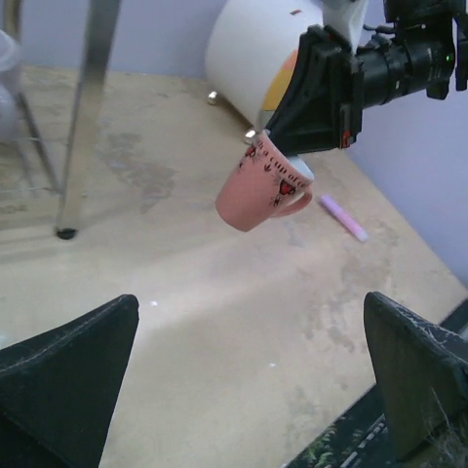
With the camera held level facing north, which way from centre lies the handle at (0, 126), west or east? west
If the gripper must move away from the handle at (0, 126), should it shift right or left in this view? right
